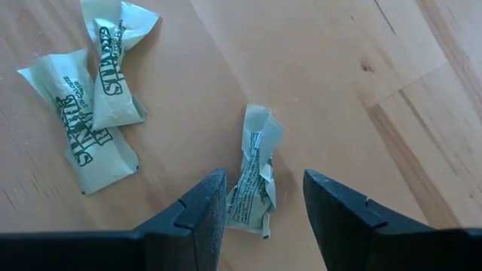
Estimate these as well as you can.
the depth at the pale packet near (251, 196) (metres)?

0.108

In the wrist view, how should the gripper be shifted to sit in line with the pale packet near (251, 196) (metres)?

left 0.007 and down 0.007

